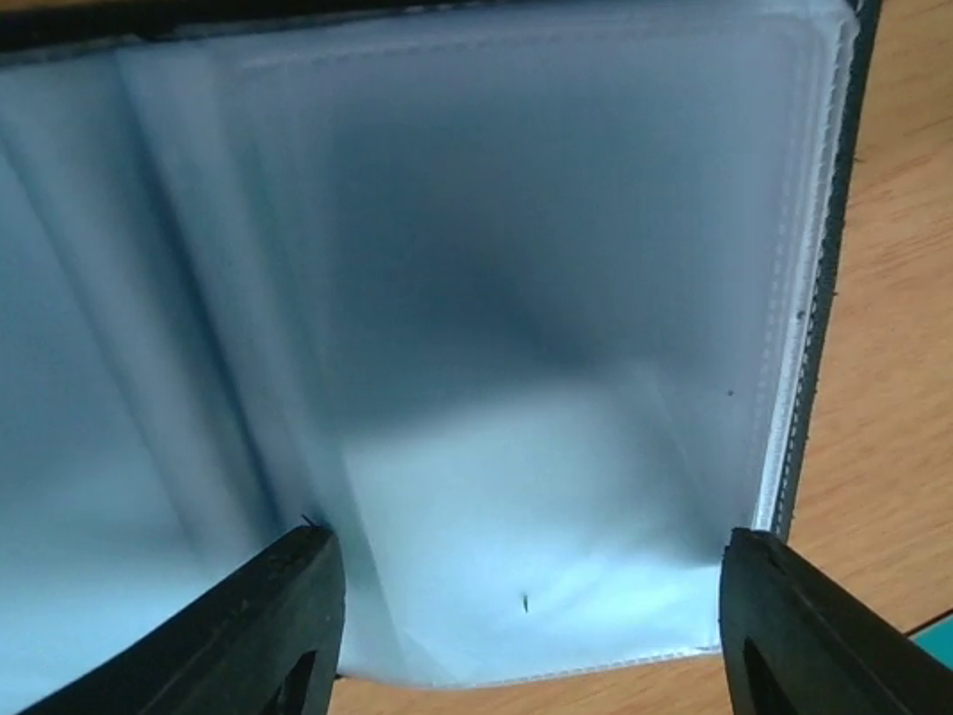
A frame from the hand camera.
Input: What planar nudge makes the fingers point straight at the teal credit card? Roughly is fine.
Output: Right by 11 centimetres and down by 8 centimetres.
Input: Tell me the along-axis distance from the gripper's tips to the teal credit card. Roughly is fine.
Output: 5 centimetres.
